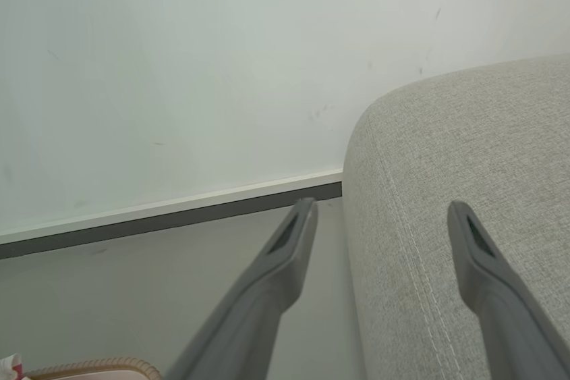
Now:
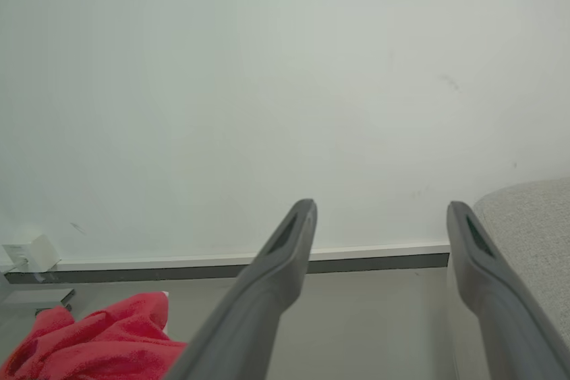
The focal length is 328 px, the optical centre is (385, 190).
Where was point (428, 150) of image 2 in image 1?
[317, 58]
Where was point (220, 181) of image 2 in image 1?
[52, 120]
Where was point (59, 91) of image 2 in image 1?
out of view
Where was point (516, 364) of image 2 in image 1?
on the gripper
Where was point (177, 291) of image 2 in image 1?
[41, 267]
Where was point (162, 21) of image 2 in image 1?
out of view
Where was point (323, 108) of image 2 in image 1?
[168, 5]
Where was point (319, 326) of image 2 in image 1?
[218, 277]
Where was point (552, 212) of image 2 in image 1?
[447, 102]
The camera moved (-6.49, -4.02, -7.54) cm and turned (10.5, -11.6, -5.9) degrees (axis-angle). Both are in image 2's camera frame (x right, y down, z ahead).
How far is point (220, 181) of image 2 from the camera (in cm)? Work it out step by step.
In image 1: (52, 120)
Lens distortion: too large to triangulate
Depth by eye ≈ 70.4 cm
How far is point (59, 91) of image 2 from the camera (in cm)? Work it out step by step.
In image 1: out of view, so can't triangulate
Depth by eye ≈ 61.9 cm
